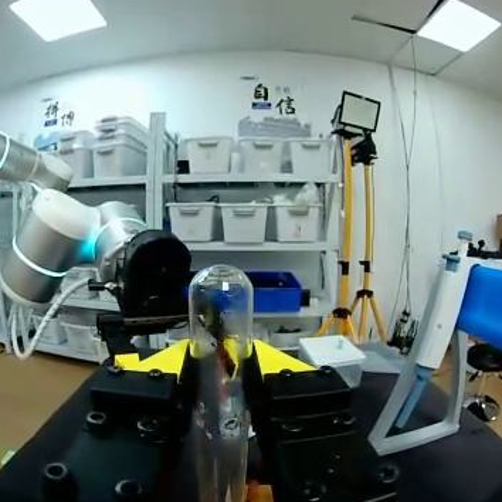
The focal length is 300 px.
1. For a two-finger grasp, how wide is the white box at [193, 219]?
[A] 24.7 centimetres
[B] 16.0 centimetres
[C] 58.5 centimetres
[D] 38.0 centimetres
A
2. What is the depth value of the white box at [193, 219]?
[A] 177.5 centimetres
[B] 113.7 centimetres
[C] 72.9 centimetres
A
